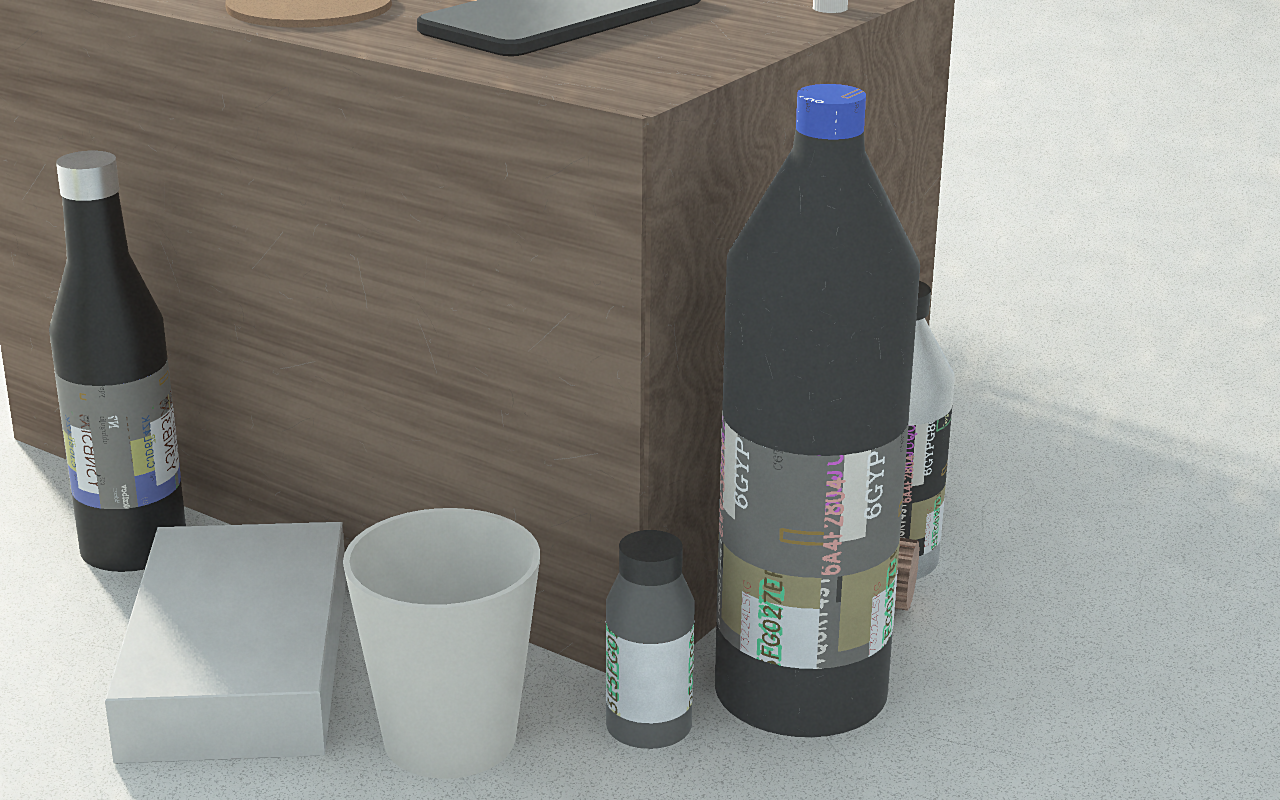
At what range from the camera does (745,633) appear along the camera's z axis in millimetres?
934

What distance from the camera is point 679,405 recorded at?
3.083 ft

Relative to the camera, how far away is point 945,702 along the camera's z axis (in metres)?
0.972

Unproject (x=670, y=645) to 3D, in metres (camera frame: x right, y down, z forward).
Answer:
(0.014, 0.116, 0.912)

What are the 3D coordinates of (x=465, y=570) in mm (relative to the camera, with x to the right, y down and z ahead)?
(-85, 83, 944)

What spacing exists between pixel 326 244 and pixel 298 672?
222mm

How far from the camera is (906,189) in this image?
3.590 ft

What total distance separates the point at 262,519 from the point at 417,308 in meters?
0.205

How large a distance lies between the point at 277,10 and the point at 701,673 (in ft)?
1.332

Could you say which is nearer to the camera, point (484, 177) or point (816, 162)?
point (816, 162)

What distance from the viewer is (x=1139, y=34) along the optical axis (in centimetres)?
211.1

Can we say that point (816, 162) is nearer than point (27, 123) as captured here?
Yes

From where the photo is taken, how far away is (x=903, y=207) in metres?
1.097

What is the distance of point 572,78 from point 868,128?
199mm

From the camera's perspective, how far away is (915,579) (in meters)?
1.059

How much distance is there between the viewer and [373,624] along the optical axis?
87.5cm

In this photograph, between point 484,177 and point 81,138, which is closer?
point 484,177
